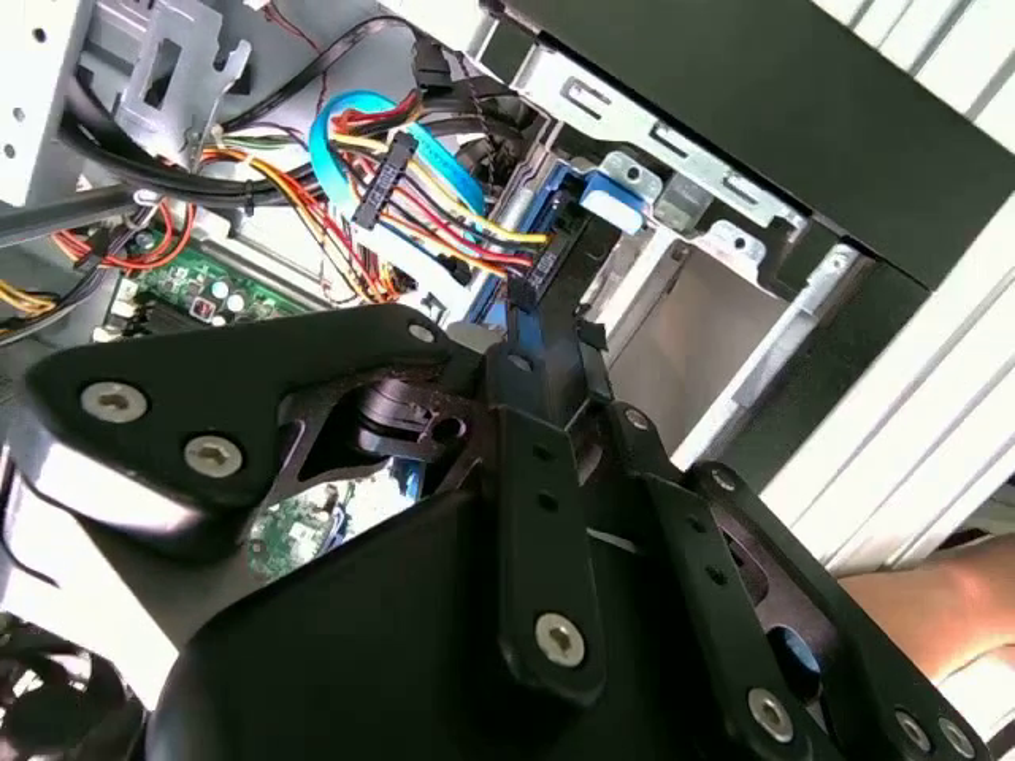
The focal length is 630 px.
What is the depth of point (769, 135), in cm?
15.0
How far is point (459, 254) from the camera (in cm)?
17.0
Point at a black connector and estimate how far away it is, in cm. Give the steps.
Pixel: (392, 167)
Opposite edges: (360, 227), (410, 135)
Apparent span = √((410 − 360)² + (227 − 135)²) = 105 px
Physical span ≈ 2.6 cm
Depth = focal length × physical span / apparent span = 630 × 2.6 / 105 = 15.6 cm
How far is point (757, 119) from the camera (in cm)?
14.9
